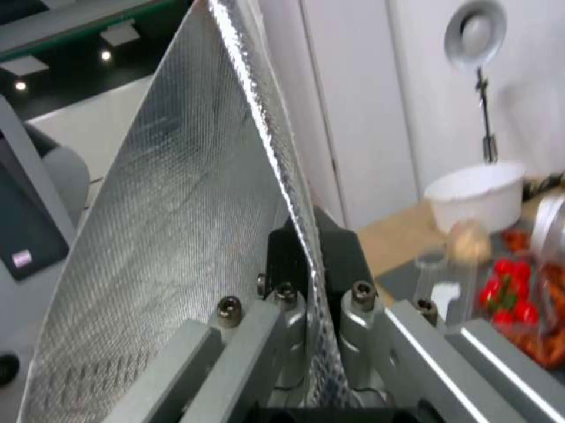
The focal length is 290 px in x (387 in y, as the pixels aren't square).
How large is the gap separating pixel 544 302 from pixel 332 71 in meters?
1.078

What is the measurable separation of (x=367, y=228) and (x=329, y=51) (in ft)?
2.182

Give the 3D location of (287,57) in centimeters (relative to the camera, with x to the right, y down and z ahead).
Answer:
(2.0, -53.4, 129.1)

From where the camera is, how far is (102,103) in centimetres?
281.7

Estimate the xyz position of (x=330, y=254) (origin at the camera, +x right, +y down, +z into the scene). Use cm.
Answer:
(2.0, 1.2, 11.9)

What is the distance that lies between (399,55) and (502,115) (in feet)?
1.885

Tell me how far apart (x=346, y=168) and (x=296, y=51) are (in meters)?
0.470

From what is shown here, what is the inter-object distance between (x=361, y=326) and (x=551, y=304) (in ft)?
1.548

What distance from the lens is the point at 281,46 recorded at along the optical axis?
1284mm

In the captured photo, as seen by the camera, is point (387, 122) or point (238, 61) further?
point (387, 122)

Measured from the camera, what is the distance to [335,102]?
4.345ft

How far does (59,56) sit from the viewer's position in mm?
3419

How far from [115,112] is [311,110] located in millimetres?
2385

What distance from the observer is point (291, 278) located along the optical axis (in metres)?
0.110

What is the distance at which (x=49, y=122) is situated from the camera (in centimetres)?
278.9

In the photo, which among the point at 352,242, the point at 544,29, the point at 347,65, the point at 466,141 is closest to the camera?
the point at 352,242

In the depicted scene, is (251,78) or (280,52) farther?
(280,52)

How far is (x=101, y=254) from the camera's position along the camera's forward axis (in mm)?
159

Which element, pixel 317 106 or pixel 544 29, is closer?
pixel 544 29

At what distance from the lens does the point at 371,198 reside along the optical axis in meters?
1.426

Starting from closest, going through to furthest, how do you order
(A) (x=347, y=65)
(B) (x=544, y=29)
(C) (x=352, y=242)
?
(C) (x=352, y=242)
(B) (x=544, y=29)
(A) (x=347, y=65)

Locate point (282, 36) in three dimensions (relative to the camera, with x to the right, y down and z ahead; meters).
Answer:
(-0.004, -0.601, 1.277)

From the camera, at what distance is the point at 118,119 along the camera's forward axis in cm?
283.9
